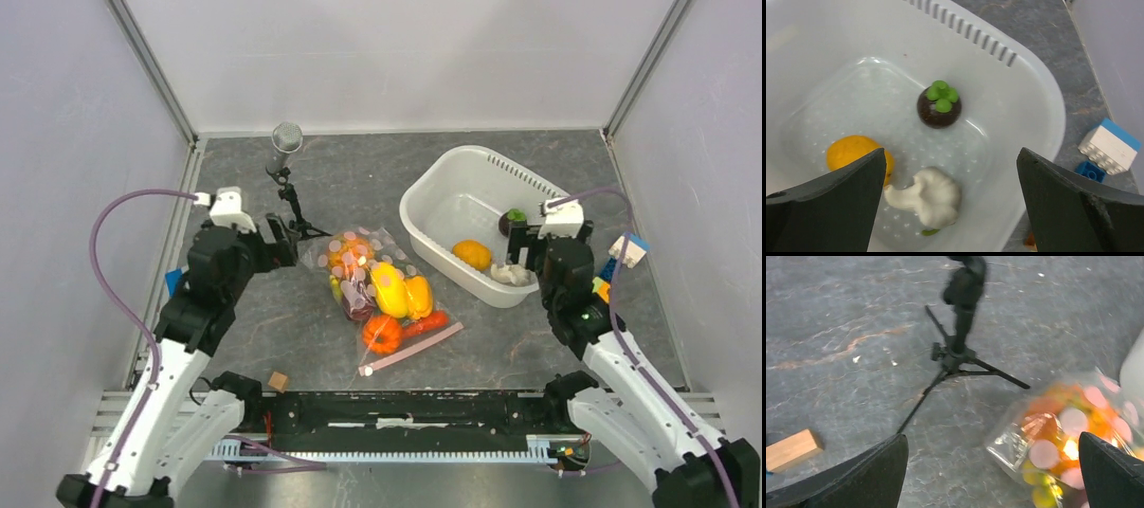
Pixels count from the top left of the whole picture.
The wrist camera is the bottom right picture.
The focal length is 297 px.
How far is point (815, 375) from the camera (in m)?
0.363
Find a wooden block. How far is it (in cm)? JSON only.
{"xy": [790, 450], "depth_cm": 31.0}
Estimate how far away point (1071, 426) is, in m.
0.264
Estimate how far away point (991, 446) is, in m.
0.269
